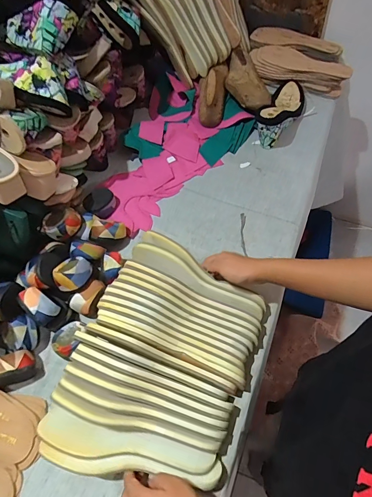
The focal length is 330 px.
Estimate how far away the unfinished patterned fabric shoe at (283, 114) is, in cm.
79.8
